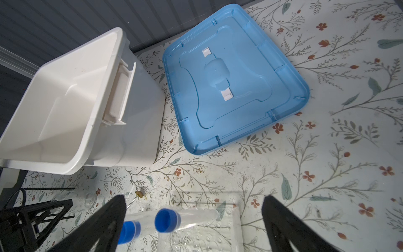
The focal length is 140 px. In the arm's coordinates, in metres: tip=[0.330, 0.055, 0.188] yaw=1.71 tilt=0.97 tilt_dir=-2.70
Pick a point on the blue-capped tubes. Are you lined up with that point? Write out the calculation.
Blue-capped tubes: at (167, 219)
Spot straight below the gripper: (233, 196)
Offset right in the picture ≈ -0.029 m
Offset up in the picture ≈ -0.011 m
Picture right, in the arm's axes = (cos(yaw), sin(yaw)) = (cos(1.71), sin(1.71)) = (-0.139, 0.990)
Picture up, in the arm's axes = (-sin(yaw), cos(yaw)) = (-0.990, -0.139)
Move = offset right · picture right + offset up · picture up = -0.029 · (-0.139, 0.990) + (-0.011) · (-0.990, -0.139) = (0.015, -0.027) m
Target = tip + move = (0.330, 0.055) + (0.015, -0.027) = (0.345, 0.028) m
Length of the move = √(0.015² + (-0.027)²) = 0.031 m
Lined up (within 0.02 m)? 0.031 ≥ 0.02, so no
